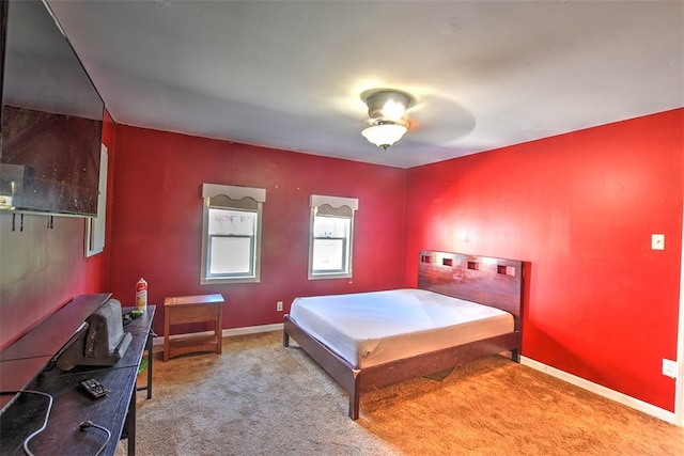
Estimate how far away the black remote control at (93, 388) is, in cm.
130.0
